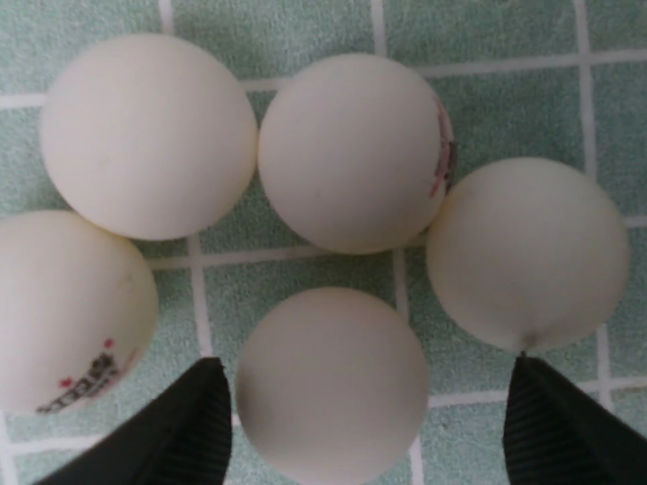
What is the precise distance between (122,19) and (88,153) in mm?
45

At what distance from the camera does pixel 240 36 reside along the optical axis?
13.8 cm

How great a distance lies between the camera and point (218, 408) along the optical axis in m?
0.107

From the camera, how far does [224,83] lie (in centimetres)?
11.4

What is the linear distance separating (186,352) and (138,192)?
0.159 ft

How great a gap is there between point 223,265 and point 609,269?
0.270ft

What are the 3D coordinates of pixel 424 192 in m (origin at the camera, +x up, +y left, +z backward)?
(0.009, -0.018, -0.110)

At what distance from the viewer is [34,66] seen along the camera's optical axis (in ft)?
0.452

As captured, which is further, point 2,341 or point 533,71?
point 533,71

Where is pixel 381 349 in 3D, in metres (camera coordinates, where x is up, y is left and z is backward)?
(-0.020, -0.011, -0.112)

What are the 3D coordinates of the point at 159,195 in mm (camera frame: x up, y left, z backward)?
(8, 29, -110)

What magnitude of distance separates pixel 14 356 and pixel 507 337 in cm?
8.8

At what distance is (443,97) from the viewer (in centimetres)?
14.0

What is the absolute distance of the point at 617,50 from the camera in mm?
140

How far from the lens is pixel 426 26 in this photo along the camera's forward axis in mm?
139

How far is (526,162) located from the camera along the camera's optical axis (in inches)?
4.67

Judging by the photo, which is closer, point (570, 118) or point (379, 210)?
point (379, 210)

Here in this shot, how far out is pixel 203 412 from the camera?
10.0cm

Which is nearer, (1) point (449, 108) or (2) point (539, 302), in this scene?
(2) point (539, 302)

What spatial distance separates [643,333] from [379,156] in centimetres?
8.6

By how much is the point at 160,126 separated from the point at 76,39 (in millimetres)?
47
